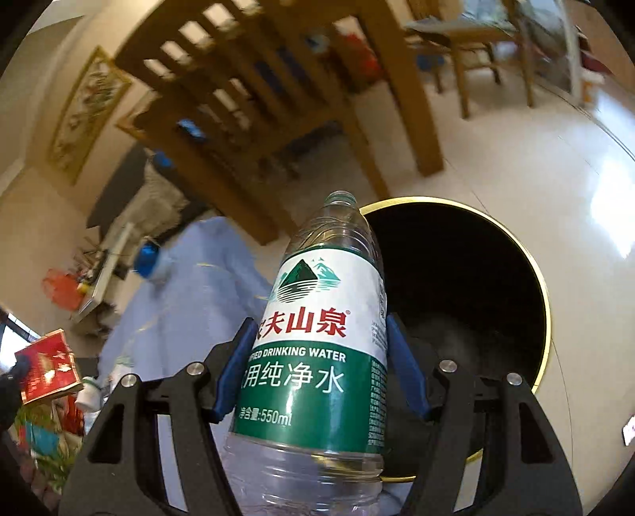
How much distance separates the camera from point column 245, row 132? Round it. Around 60 cm.
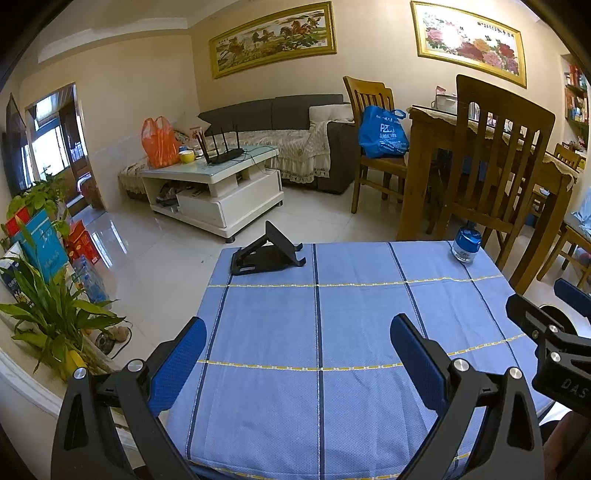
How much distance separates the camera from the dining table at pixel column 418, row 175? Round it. Around 78 cm.
